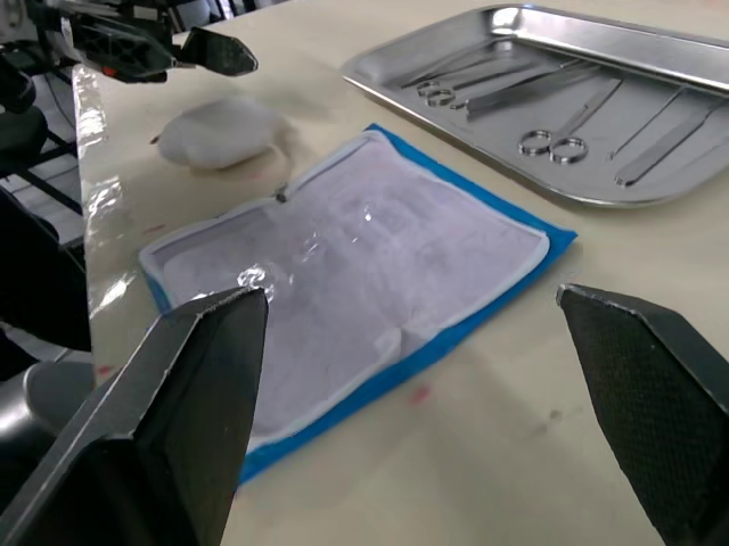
Query: Distance between the surface at <221, 168> and the surface at <410, 438> please
Answer in millimetres. No need to be exact. Say it as you would aloud.
Result: two hundred seventy-seven millimetres
Query: the camera and the surface at <670, 151> less than 120 millimetres apart?
Result: no
Query: The surface at <517, 213> is how far from the camera, in millimetres? No need to be exact. Say it as you would aloud.
Result: two hundred forty-two millimetres
Query: Give me the range from the camera to the surface at <440, 270>. Answer in millimetres. No need to be exact. Say it as you would aloud.
Result: two hundred thirty millimetres
Query: Give me the depth of the surface at <410, 438>. Answer in millimetres. No need to be exact. Say it as you would aloud.
Result: one hundred sixty-nine millimetres
